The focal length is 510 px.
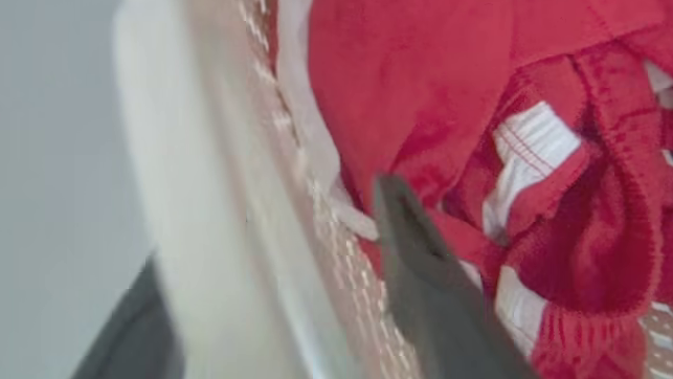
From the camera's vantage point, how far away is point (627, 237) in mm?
160

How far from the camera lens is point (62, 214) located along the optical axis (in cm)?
18.6

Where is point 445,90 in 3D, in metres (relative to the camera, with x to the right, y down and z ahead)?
(0.030, -0.028, 0.145)

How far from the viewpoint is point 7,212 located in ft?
0.600

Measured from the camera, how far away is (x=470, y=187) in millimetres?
157

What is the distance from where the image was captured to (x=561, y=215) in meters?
0.162

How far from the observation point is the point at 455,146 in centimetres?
14.9

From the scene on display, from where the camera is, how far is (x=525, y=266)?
6.25 inches

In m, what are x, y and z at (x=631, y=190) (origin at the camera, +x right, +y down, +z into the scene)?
(0.091, 0.000, 0.162)

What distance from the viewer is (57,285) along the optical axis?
0.618 feet

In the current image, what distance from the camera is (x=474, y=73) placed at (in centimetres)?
14.5

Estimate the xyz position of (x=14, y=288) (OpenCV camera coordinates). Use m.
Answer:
(-0.120, 0.037, 0.186)
